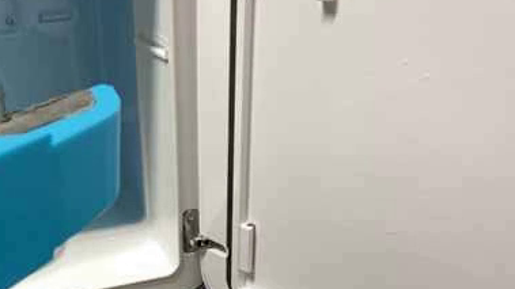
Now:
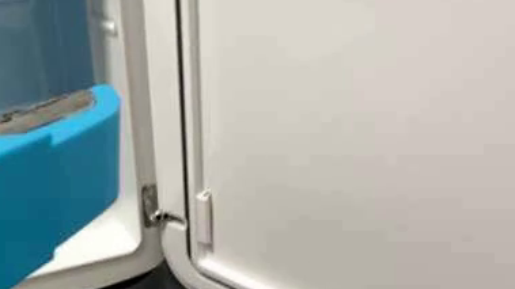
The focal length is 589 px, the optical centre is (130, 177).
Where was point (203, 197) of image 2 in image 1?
[247, 226]
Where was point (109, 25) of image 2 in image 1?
[159, 51]
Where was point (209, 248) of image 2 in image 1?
[250, 277]
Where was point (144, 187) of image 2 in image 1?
[186, 212]
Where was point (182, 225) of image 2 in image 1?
[223, 252]
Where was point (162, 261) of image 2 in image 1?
[200, 286]
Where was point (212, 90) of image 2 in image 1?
[262, 122]
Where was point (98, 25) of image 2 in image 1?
[146, 49]
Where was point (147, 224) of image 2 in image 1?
[186, 249]
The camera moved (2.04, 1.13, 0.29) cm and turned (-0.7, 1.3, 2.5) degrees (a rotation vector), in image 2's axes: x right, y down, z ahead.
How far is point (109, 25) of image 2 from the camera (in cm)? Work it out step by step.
Same point in image 1: (159, 51)
Lens distortion: small
With the camera's turn undone = (159, 51) rotated by (0.7, -1.3, -2.5) degrees = (140, 43)
Parallax in x = 140 - 109 = 31 px
Pixels from centre = 140 - 130 = 10 px
Depth = (focal length · move right - pixels from centre · move ahead) / parallax = (589 · 2.04 - 10 · 0.29) / 31 = (1201.56 - 2.9) / 31 = 1198.66 / 31 = 38.7 cm
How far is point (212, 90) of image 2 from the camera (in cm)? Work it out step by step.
Same point in image 1: (262, 122)
Lens distortion: small
With the camera's turn undone = (262, 122) rotated by (0.7, -1.3, -2.5) degrees = (246, 110)
Parallax in x = 246 - 212 = 34 px
Pixels from centre = 246 - 130 = 116 px
Depth = (focal length · move right - pixels from centre · move ahead) / parallax = (589 · 2.04 - 116 · 0.29) / 34 = (1201.56 - 33.64) / 34 = 1167.92 / 34 = 34.4 cm
